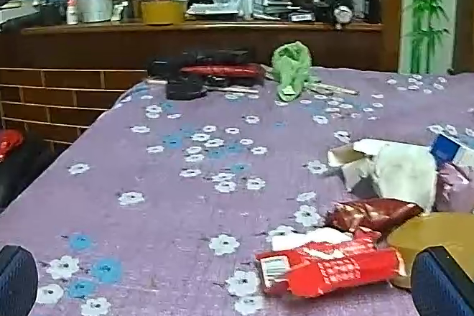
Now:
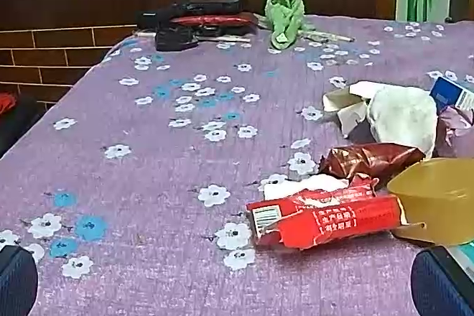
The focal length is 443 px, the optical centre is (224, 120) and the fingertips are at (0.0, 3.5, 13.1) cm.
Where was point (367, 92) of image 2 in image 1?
[370, 149]
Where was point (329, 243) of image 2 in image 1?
[333, 292]
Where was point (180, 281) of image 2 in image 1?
out of view
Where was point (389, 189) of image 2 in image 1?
[389, 242]
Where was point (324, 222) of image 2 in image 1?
[329, 273]
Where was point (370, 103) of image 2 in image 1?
[373, 160]
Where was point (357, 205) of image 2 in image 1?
[359, 257]
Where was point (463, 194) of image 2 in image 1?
[458, 246]
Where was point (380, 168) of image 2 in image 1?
[382, 222]
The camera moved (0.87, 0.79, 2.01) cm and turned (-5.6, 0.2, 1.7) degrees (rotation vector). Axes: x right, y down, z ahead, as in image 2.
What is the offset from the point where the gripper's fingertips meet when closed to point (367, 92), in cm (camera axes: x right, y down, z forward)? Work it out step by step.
In image 1: (370, 149)
Lens distortion: small
Corrected for the turn = (370, 149) rotated by (5.6, -0.2, -1.7) degrees = (368, 101)
Disparity in y = 101 - 92 = 9 px, too small to triangulate
Depth ≈ 34.8 cm
Right of the camera ≈ 11.7 cm
Down from the camera ≈ -2.3 cm
From the fingertips = (right, down, depth) - fingertips = (11.7, -2.3, 34.8) - (0.0, 3.5, 13.1) = (11.7, -5.8, 21.7) cm
Would closing now pinch that exact spot? no
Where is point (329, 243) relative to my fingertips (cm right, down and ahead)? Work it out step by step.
In image 1: (333, 292)
Lens distortion: too large to triangulate
Depth ≈ 25.8 cm
Right of the camera ≈ 6.4 cm
Down from the camera ≈ 7.5 cm
From the fingertips = (right, down, depth) - fingertips = (6.4, 7.5, 25.8) - (0.0, 3.5, 13.1) = (6.4, 4.0, 12.7) cm
Would closing now pinch that exact spot? no
